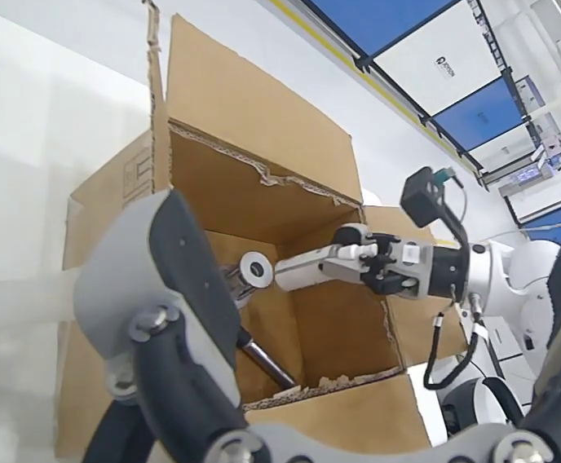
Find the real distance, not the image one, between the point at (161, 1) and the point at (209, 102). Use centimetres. Close to 158 centimetres.
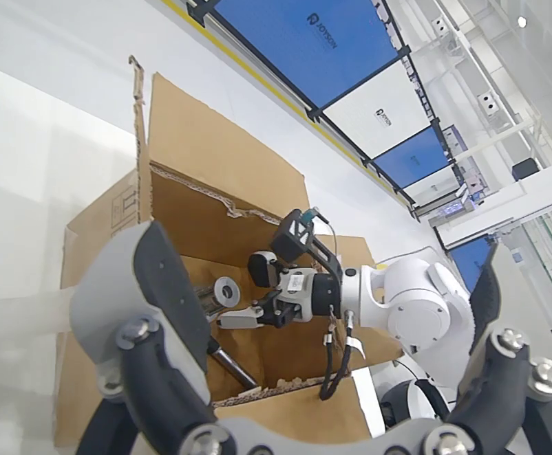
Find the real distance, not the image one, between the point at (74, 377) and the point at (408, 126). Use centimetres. Close to 405 centimetres.
